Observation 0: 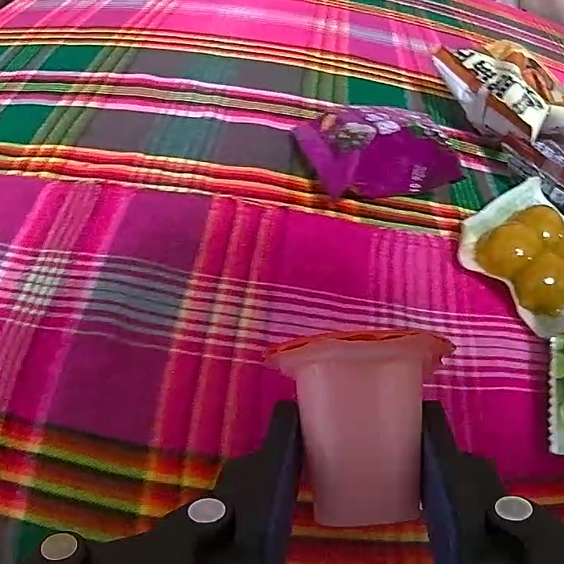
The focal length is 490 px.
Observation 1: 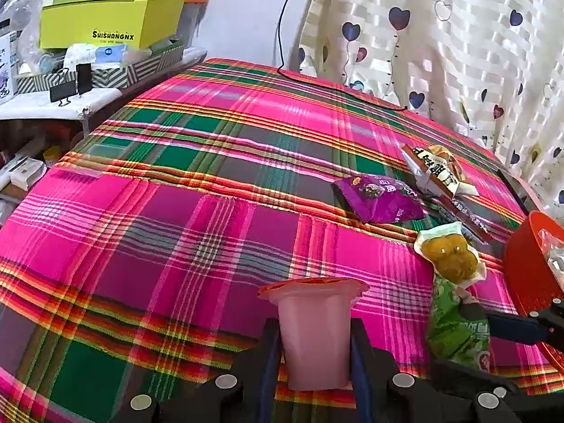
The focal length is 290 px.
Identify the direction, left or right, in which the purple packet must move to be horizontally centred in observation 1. Left.
